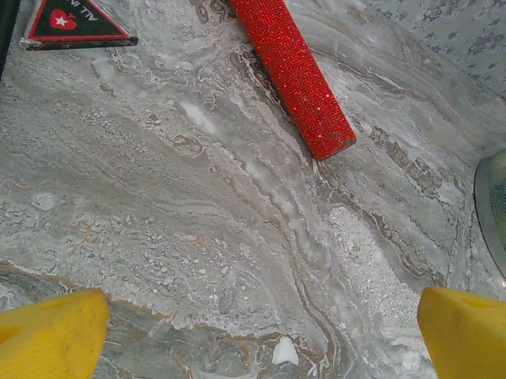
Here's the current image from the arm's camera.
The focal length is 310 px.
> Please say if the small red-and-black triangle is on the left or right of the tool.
left
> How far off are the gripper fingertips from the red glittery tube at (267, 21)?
about 23.3 centimetres
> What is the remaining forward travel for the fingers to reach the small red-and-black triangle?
about 15.0 centimetres
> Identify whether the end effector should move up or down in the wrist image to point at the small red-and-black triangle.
up
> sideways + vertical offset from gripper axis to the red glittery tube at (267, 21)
right 0.5 centimetres / up 8.7 centimetres
